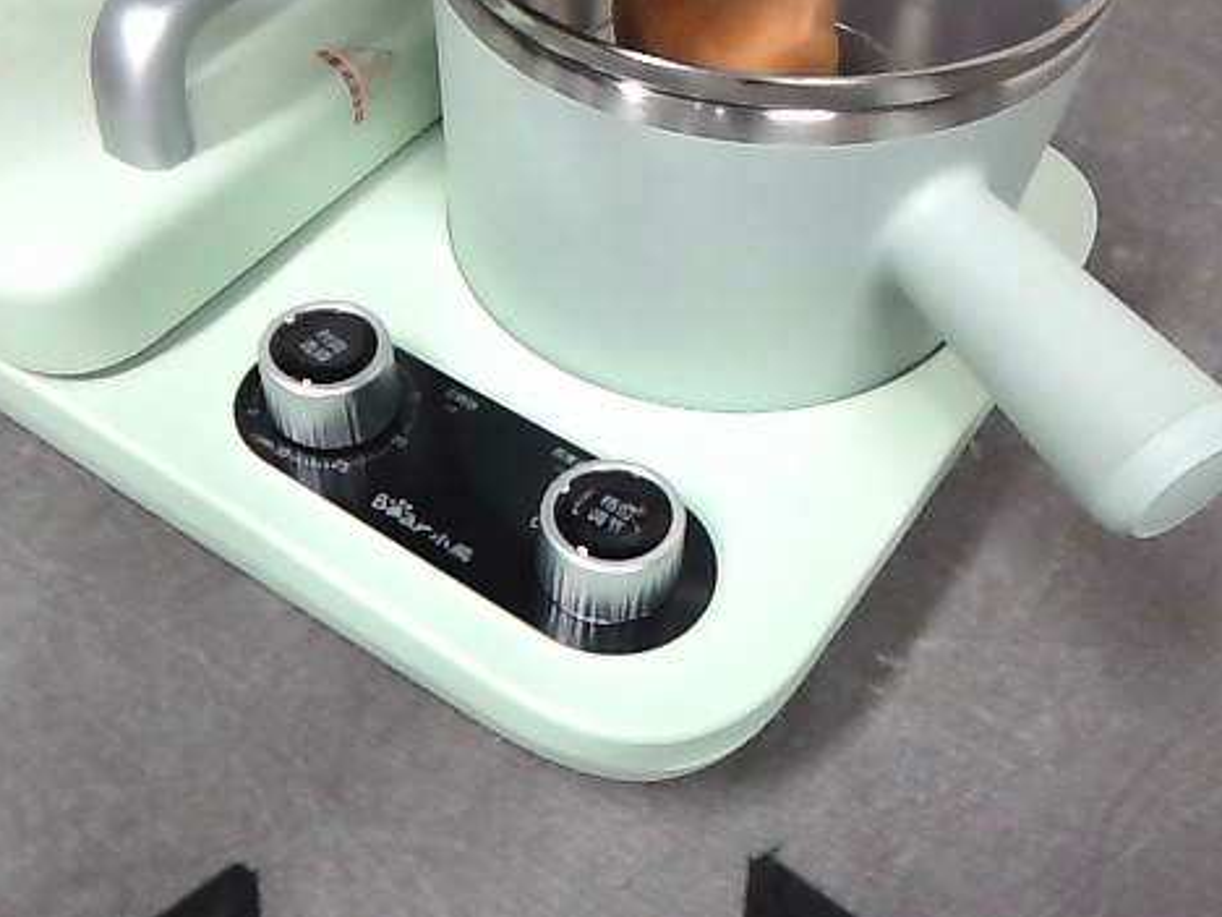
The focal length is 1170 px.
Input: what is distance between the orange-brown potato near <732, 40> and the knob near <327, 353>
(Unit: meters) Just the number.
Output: 0.12
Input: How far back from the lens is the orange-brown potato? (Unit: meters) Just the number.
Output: 0.27
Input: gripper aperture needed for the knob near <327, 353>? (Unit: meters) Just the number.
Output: 0.03
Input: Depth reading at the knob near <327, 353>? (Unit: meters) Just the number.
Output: 0.29
